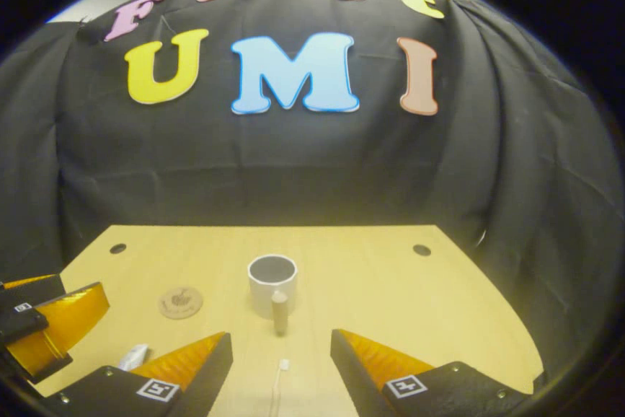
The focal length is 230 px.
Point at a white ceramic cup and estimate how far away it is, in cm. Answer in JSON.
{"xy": [272, 268], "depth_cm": 39.5}
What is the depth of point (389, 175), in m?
0.610
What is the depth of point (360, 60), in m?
0.448
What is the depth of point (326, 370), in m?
0.270
